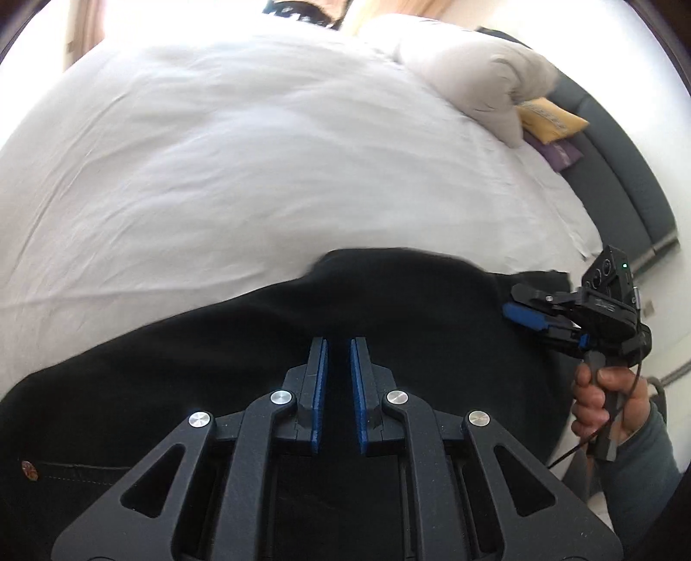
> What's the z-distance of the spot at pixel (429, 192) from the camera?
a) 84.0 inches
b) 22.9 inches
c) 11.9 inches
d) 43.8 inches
c) 11.9 inches
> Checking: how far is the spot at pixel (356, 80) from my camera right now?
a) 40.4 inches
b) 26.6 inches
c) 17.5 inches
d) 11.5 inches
c) 17.5 inches
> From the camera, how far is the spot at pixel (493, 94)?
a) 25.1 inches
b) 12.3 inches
a) 25.1 inches
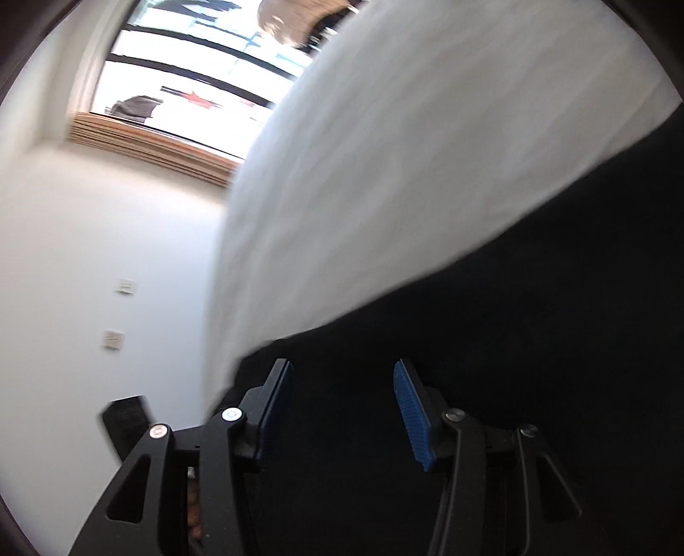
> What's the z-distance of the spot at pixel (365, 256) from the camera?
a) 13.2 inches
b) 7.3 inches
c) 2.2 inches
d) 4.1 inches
b) 7.3 inches
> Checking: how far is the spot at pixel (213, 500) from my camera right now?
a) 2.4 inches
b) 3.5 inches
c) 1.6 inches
c) 1.6 inches
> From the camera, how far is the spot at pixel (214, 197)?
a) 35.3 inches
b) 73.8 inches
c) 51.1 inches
b) 73.8 inches
